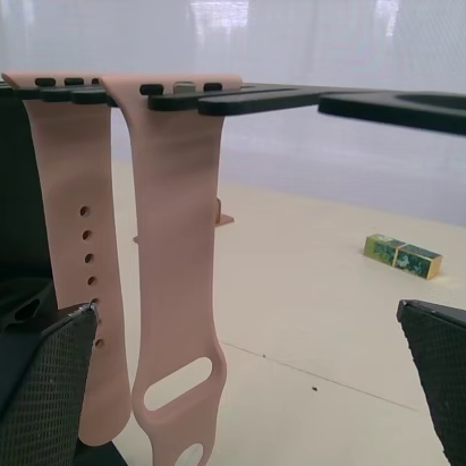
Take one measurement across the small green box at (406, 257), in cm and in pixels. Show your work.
Real size ≈ 7.3 cm
Edges: (366, 242), (438, 269)
Size in pixels = √((438 − 366)² + (269 − 242)²) = 77 px
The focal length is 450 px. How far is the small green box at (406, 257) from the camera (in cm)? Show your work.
Depth = focal length × real size ÷ size in pixels = 450 × 7.3 ÷ 77 = 42.7 cm
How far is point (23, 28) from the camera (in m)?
0.963
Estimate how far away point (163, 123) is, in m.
0.094
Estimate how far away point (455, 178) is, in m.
0.700
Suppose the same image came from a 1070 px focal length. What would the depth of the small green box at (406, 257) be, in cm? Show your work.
Depth = focal length × real size ÷ size in pixels = 1070 × 7.3 ÷ 77 = 101.4 cm
